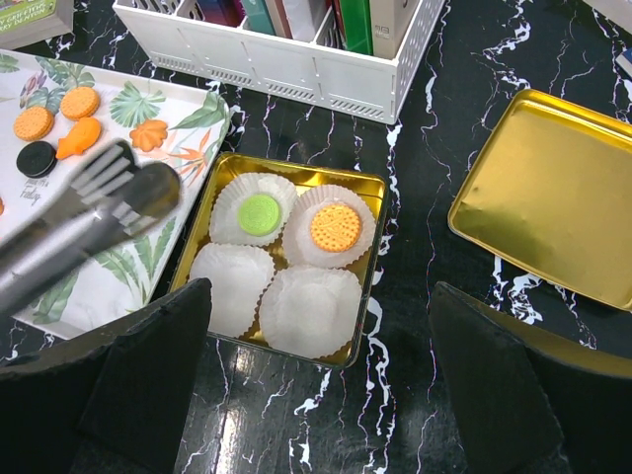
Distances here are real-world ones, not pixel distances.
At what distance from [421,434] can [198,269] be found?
24.8cm

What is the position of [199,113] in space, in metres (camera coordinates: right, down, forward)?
(-0.143, -0.153, 0.459)

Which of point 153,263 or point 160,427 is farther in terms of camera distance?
point 153,263

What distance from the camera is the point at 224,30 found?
381mm

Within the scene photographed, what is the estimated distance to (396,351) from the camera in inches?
13.60

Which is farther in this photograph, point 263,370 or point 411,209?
point 411,209

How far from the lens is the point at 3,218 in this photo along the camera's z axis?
0.447m

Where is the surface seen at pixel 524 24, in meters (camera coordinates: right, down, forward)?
(0.233, -0.247, 0.435)

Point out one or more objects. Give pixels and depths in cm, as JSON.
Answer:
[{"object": "empty cup", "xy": [229, 279], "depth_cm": 37.9}, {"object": "tin", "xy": [370, 187], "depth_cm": 36.3}]

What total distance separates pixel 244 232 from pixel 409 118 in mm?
215

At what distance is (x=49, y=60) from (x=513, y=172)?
0.598 metres

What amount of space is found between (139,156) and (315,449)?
0.366 meters

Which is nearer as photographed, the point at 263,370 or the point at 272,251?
the point at 263,370

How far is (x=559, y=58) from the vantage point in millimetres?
414

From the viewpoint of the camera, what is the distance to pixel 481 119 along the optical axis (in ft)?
1.328

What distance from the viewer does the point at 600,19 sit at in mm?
422

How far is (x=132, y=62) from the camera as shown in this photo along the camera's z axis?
0.508 metres

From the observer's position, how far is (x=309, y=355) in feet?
1.105
